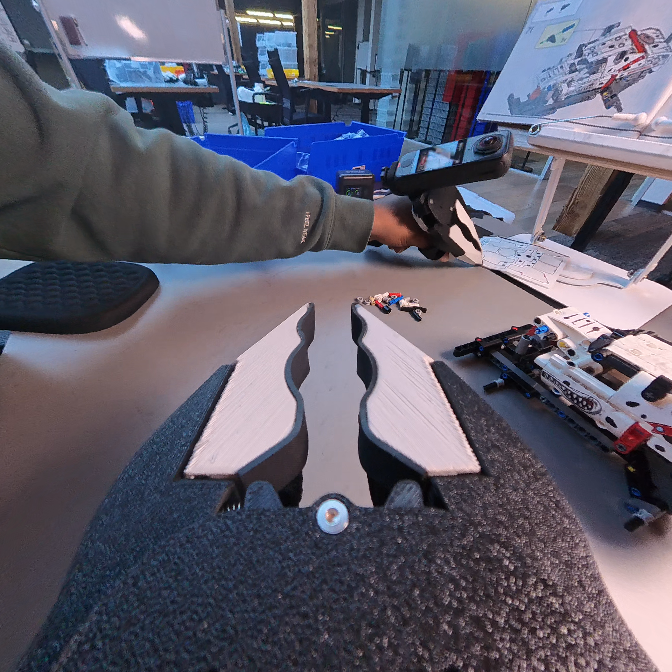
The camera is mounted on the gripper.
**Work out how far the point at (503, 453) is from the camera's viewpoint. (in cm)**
Close to 6.7 centimeters.

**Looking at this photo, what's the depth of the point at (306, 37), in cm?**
It's roughly 430.9 centimeters from the lens.

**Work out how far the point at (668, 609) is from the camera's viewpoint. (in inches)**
The point at (668, 609) sits about 6.1 inches away.

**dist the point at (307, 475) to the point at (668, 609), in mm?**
It comes to 214 millimeters.

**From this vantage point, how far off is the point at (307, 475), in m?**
Its depth is about 0.202 meters.

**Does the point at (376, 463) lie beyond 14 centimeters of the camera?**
Nope

